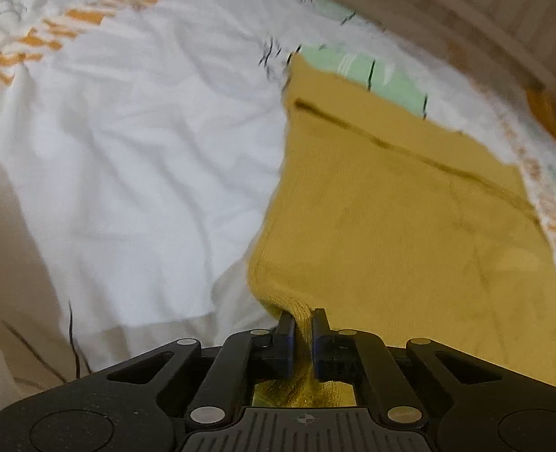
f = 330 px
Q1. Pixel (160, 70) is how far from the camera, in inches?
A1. 12.0

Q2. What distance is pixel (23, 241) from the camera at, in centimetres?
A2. 14.9

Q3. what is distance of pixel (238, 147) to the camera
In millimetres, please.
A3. 266

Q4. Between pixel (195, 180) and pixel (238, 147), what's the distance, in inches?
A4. 2.2

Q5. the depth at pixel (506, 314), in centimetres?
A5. 23.9

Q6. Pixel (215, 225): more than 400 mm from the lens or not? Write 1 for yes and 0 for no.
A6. 0

